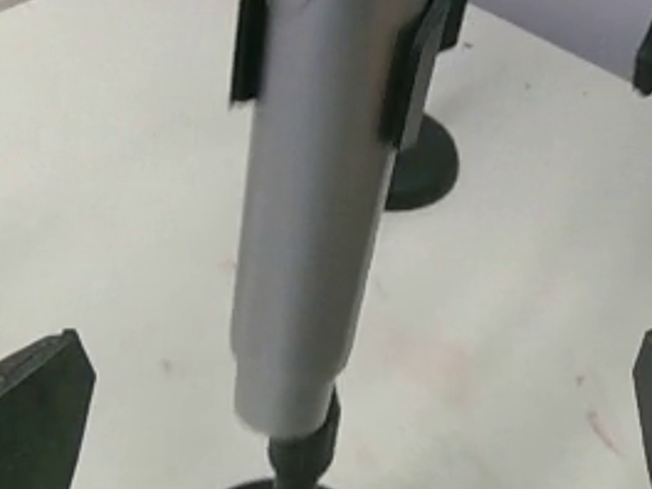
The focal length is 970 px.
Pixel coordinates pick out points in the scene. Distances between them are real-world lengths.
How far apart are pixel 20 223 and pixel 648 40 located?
44.9cm

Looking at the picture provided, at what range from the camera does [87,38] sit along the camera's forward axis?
755 millimetres

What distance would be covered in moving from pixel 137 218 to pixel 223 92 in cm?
15.2

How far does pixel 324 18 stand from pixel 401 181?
1.500ft

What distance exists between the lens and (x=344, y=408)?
0.521 m

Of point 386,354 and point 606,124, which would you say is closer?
point 386,354

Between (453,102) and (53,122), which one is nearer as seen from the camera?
(53,122)

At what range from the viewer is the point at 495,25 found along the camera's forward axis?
84.2 cm

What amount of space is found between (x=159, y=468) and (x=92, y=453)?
34mm

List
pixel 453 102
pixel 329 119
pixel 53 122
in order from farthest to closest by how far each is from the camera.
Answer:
pixel 453 102 → pixel 53 122 → pixel 329 119

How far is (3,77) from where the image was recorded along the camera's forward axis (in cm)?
70.7

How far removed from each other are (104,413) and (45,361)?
38.0cm

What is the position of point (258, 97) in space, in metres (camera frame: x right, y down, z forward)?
(-0.014, -0.031, 0.207)

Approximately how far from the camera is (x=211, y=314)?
56.0 centimetres

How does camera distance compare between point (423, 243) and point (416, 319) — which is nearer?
point (416, 319)

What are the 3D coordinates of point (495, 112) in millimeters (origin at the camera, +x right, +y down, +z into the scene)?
(132, -102, 743)

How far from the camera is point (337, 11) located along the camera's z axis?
187mm

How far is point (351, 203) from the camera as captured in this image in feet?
0.699

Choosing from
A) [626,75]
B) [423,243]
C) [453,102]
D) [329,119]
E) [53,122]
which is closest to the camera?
[329,119]

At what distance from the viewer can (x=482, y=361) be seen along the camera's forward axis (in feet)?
1.822

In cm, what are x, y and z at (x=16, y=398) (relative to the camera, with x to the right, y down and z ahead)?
(-4.0, 2.0, 12.8)

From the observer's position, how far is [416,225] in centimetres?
63.6

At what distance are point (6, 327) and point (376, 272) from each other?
0.708ft
